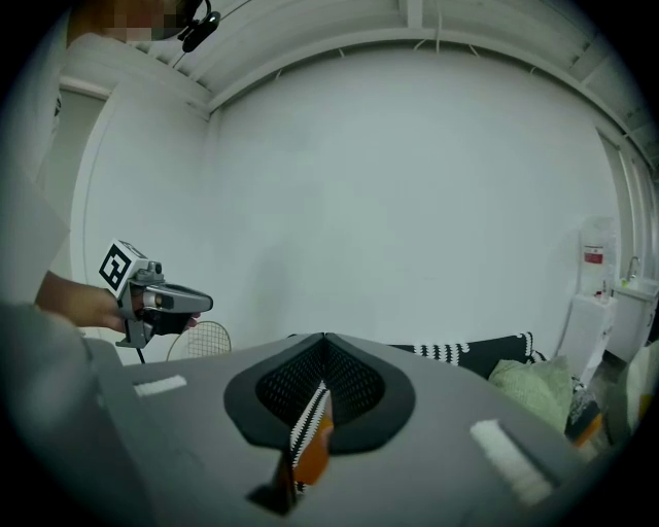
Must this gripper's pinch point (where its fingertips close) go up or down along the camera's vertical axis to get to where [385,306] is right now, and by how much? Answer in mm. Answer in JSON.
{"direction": "down", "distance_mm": 214}

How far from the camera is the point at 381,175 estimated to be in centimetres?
79.5

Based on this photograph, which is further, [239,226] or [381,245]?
[239,226]

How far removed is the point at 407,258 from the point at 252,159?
1.339 metres

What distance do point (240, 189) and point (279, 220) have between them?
49.6cm

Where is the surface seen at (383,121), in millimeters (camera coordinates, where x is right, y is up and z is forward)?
(355, 861, 748)

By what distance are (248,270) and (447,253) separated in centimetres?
131.7

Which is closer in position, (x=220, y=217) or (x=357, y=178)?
(x=357, y=178)

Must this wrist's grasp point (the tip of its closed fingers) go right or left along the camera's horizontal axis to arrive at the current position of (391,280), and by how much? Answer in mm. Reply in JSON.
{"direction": "right", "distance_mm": 372}

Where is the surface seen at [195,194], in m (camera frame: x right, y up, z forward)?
(-1.280, 0.646, 1.184)

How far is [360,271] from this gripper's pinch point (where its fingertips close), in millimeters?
799

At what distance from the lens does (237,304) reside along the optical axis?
1.193m

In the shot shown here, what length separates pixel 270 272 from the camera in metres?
1.060

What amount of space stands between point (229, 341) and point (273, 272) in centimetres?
76.8

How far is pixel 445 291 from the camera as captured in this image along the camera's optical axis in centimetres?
73.1

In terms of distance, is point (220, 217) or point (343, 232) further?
point (220, 217)

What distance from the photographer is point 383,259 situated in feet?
2.736

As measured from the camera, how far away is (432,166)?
27.31 inches

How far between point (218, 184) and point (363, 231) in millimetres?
1361

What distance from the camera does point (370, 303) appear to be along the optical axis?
877 mm

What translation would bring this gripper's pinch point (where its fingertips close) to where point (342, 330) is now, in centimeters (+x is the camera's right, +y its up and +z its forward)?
(10.8, -39.8, 83.1)

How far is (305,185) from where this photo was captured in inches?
37.08

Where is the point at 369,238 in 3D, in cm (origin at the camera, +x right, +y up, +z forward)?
(23.9, 12.3, 85.1)

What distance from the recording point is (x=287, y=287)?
1.026m

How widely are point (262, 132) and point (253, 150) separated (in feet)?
0.586
